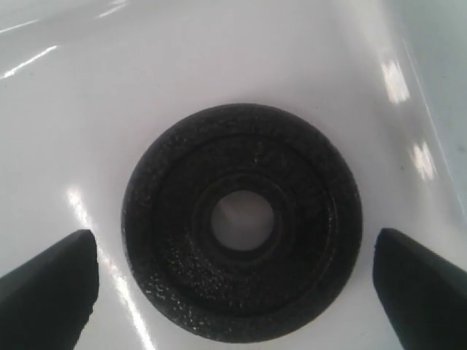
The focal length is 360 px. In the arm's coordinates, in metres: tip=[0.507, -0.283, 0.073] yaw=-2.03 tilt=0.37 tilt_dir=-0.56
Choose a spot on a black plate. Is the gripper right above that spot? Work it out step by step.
Black plate: pixel (242, 222)
Spot straight below the gripper: (233, 236)
Offset right in the picture: about 0.004 m
Offset up in the picture: about 0.005 m
Picture right, in the arm's axes = (cos(yaw), sin(yaw)) = (cos(-2.03), sin(-2.03)) = (-0.443, -0.896)
Picture up, in the arm's axes = (-sin(yaw), cos(yaw)) = (0.896, -0.443)
Move = offset right * picture right + offset up * picture up = 0.004 * (-0.443, -0.896) + 0.005 * (0.896, -0.443) = (0.003, -0.006) m
Target = tip + move = (0.507, -0.283) + (0.003, -0.006) = (0.510, -0.289) m
Distance to move = sqrt(0.003^2 + (-0.006)^2) = 0.007 m
Lined up (within 0.02 m)? 0.007 < 0.02, so yes
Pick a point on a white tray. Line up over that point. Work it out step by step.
White tray: pixel (146, 87)
Spot straight below the gripper: (233, 236)
Offset right in the picture: about -0.038 m
Offset up in the picture: about 0.064 m
Picture right, in the arm's axes = (cos(yaw), sin(yaw)) = (cos(-2.03), sin(-2.03)) = (-0.443, -0.896)
Picture up, in the arm's axes = (-sin(yaw), cos(yaw)) = (0.896, -0.443)
Move = offset right * picture right + offset up * picture up = -0.038 * (-0.443, -0.896) + 0.064 * (0.896, -0.443) = (0.074, 0.006) m
Target = tip + move = (0.507, -0.283) + (0.074, 0.006) = (0.581, -0.277) m
Distance to move = sqrt(0.074^2 + 0.006^2) = 0.074 m
Lined up before moving (within 0.02 m)? 0.074 >= 0.02, so no
